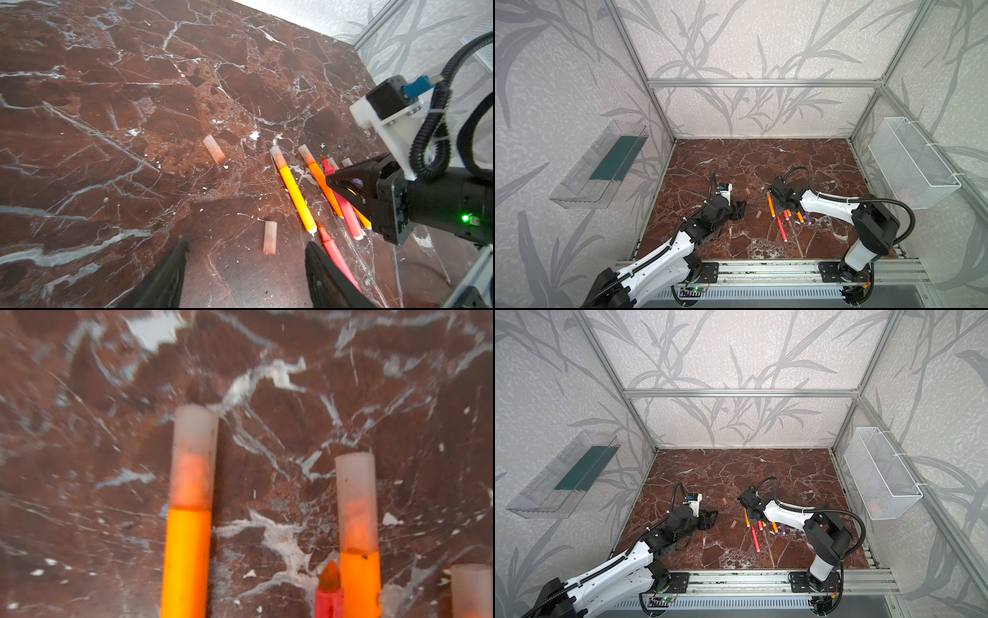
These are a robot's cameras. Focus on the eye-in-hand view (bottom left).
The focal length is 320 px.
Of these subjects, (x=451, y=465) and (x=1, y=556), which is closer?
(x=451, y=465)

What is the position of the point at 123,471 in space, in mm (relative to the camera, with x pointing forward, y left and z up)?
(143, 46, -4)

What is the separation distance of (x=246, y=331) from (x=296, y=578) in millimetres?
96

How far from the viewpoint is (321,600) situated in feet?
0.260

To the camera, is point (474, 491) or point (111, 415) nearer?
point (474, 491)

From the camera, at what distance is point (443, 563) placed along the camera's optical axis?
11.9cm

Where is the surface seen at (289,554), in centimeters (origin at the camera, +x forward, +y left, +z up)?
(12.9, -1.8, -3.4)

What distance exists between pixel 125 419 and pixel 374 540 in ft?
0.350

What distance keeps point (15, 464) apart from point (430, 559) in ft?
0.551

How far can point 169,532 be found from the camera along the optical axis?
0.126 meters

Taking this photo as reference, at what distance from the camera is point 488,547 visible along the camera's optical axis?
11.7 centimetres

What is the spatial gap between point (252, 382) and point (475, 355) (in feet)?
0.315

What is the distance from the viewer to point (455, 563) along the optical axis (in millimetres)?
118

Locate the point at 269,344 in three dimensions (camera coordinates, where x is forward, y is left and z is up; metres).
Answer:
(0.140, -0.011, 0.045)

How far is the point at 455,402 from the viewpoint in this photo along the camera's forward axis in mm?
126

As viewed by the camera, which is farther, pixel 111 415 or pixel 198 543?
pixel 111 415

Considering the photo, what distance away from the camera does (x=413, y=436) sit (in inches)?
4.99

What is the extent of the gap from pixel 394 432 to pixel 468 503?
0.140 ft

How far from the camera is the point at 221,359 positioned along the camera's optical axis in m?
0.142

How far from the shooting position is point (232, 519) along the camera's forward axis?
0.134 metres

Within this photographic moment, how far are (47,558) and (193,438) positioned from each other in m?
0.073
